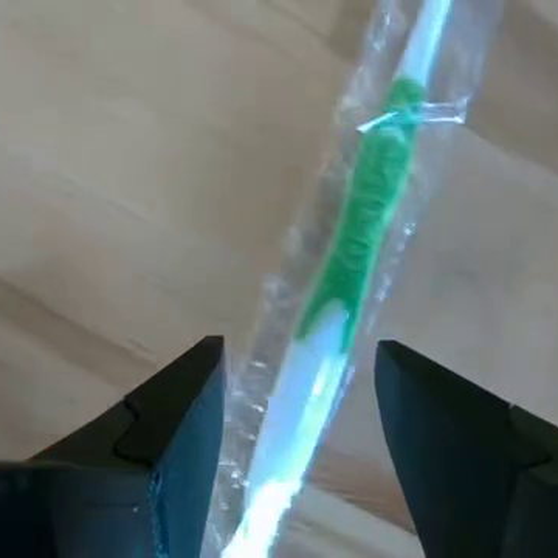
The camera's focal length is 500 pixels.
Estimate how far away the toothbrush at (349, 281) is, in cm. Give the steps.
True span: about 1.2 cm
Endpoints: (319, 271), (367, 287)
Span in pixels = sqrt((367 - 319)^2 + (287 - 271)^2) = 51 px
Depth = focal length * true span / span in pixels = 500 * 1.2 / 51 = 11.8 cm
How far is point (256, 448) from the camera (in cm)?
12.6
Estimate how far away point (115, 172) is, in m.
0.12
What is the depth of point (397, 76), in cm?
11.2
